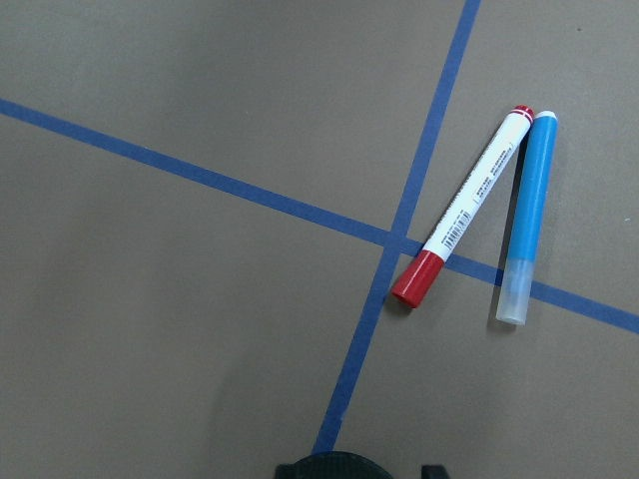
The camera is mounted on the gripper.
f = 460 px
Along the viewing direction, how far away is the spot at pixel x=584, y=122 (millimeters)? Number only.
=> 292
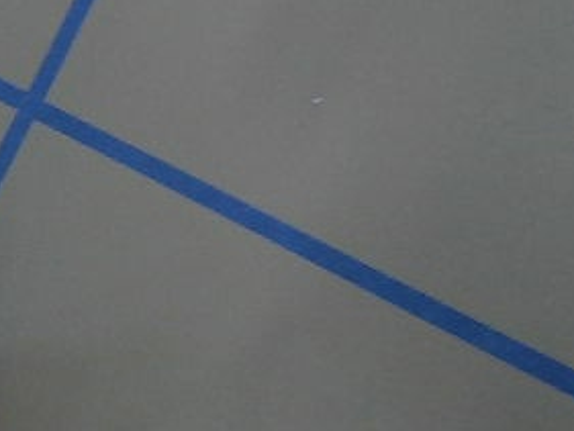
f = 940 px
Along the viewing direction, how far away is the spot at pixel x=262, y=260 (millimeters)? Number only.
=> 408
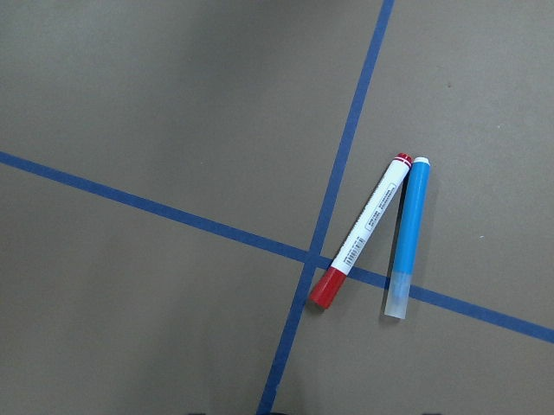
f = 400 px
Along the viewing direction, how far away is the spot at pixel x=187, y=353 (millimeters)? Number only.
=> 316
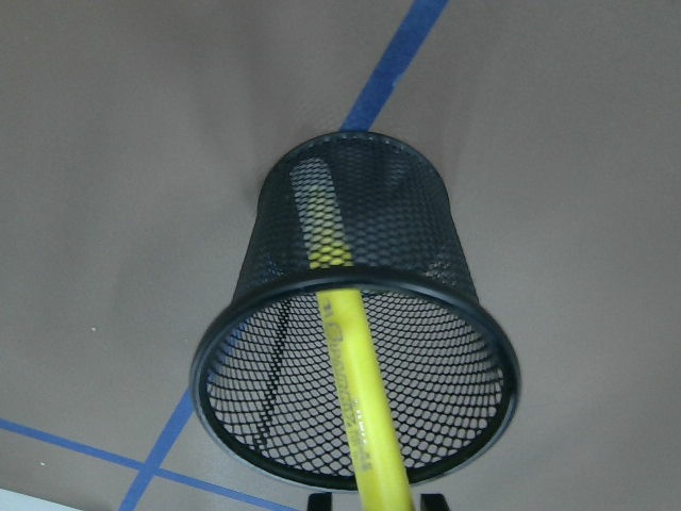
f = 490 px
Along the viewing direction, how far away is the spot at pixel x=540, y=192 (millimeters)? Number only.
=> 203
